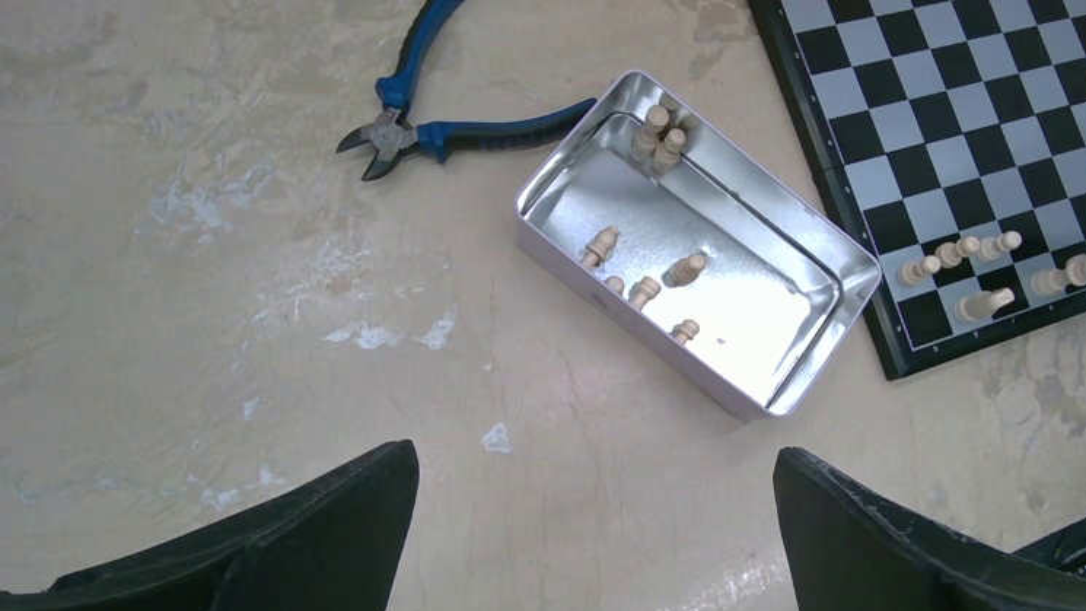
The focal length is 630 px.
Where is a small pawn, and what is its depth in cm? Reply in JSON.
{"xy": [646, 290], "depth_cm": 37.8}
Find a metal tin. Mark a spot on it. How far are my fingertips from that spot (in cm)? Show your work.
Where the fingertips would meet: pixel (594, 457), depth: about 14.8 cm
Metal tin: pixel (779, 295), depth: about 40.3 cm
Ahead = object depth - fingertip depth = 40.3 - 14.8 = 25.5 cm
Right of the fingertips: about 10.5 cm
Down from the fingertips: about -6.1 cm
Straight-line distance = sqrt(ahead^2 + right^2 + down^2) = sqrt(25.5^2 + 10.5^2 + (-6.1)^2) = 28.2 cm
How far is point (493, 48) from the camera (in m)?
0.395
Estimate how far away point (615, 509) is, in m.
0.369
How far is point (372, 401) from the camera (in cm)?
35.3
